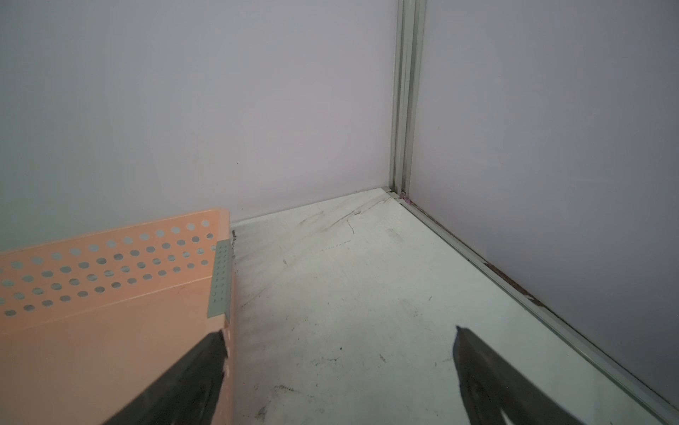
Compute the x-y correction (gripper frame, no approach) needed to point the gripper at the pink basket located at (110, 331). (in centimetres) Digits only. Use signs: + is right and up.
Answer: (-21.9, -12.1)
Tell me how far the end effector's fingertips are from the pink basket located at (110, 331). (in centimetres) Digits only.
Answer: 26.9
